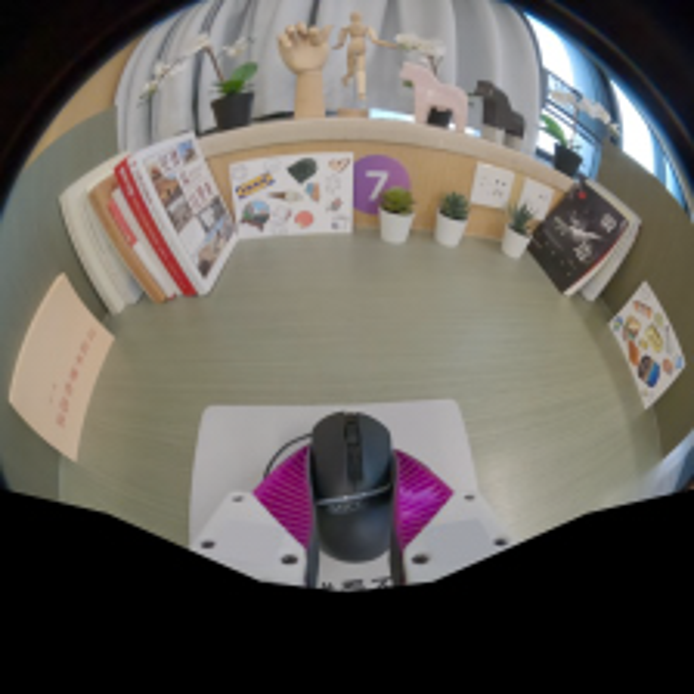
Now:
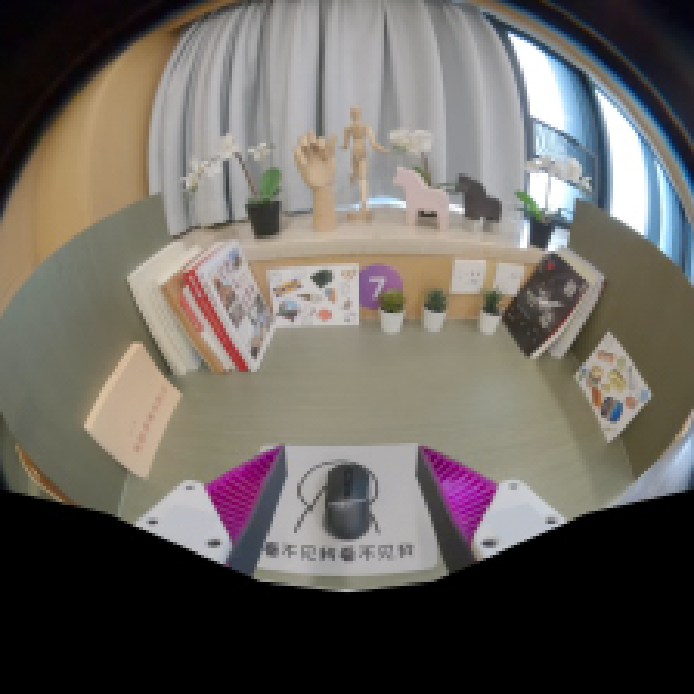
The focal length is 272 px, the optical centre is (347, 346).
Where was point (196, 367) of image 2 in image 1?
[135, 299]
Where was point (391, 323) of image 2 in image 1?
[395, 232]
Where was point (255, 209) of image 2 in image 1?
[221, 101]
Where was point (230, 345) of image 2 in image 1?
[171, 259]
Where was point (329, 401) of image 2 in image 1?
[311, 331]
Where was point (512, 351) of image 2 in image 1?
[543, 283]
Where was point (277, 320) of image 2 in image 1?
[240, 229]
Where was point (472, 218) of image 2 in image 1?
[494, 126]
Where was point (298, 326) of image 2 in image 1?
[269, 236]
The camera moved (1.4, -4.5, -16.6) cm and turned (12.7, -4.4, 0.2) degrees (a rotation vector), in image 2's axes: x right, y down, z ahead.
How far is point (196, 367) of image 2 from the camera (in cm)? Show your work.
Match in image 1: (135, 299)
Lens distortion: too large to triangulate
Depth by eye ≈ 54.7 cm
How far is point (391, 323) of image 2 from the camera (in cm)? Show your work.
Match in image 1: (395, 232)
Lens distortion: too large to triangulate
Depth by eye ≈ 60.1 cm
